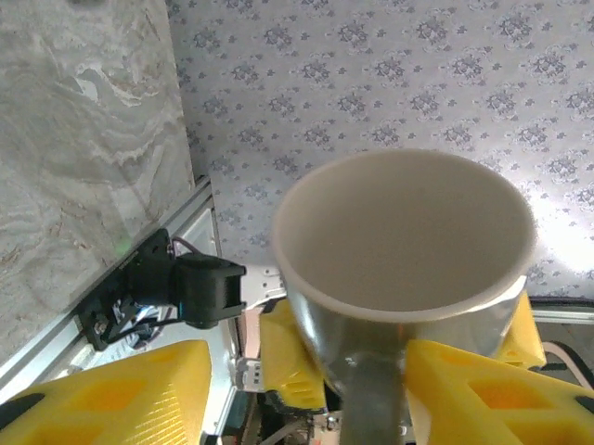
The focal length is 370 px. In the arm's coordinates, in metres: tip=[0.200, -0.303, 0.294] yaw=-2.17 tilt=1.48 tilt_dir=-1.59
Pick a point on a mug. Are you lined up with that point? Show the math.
Mug: at (399, 233)
Spot straight below the gripper: (306, 360)
Gap right in the picture ≈ 0.059 m
Gap up in the picture ≈ 0.038 m
Picture right, in the arm's axes = (cos(yaw), sin(yaw)) = (cos(-2.17), sin(-2.17)) = (-0.564, -0.826)
Picture up, in the arm's axes = (-sin(yaw), cos(yaw)) = (0.826, -0.564)
Move = gap right × picture right + gap up × picture up = 0.059 × (-0.564, -0.826) + 0.038 × (0.826, -0.564) = (-0.002, -0.070) m
New position = tip + move = (0.200, -0.303) + (-0.002, -0.070) = (0.198, -0.373) m
Length of the move = √((-0.002)² + (-0.070)²) = 0.070 m
Lined up (within 0.02 m)? 0.070 ≥ 0.02, so no
